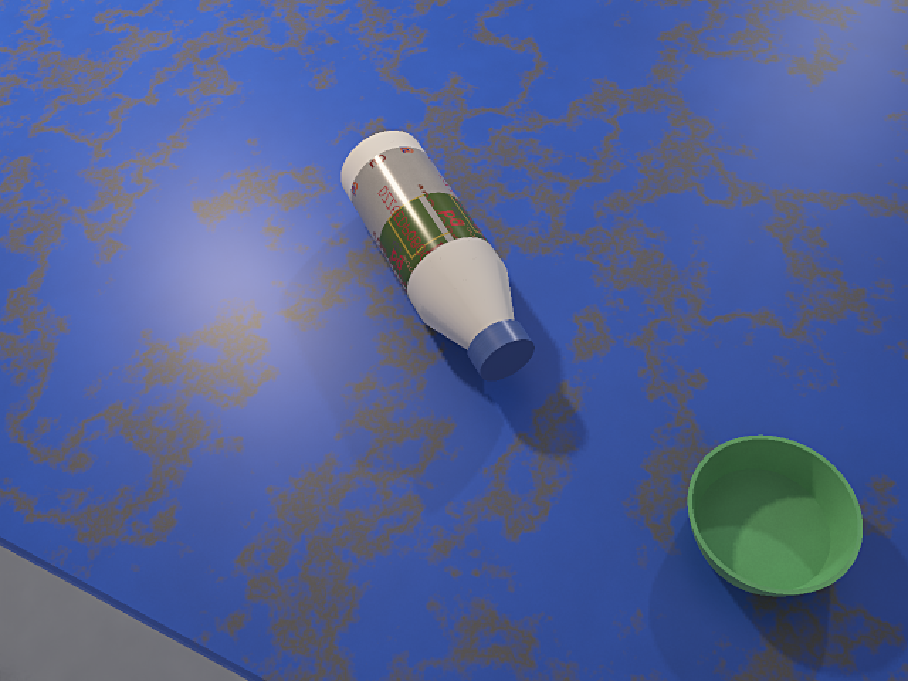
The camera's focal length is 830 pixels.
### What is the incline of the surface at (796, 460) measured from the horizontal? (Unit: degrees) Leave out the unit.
76

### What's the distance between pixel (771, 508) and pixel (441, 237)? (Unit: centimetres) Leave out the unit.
19.9

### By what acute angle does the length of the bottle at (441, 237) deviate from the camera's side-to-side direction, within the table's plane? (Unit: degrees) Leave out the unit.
63

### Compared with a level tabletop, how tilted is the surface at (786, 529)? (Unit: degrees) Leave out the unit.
0

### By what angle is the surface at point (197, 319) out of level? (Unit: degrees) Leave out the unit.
0

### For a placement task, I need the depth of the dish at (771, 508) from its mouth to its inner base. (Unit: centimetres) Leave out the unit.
2.0

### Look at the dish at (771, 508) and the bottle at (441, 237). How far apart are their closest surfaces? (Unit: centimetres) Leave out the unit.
9.3

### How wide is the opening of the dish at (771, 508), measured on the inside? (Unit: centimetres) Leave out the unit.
6.7

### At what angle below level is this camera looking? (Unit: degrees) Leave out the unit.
56

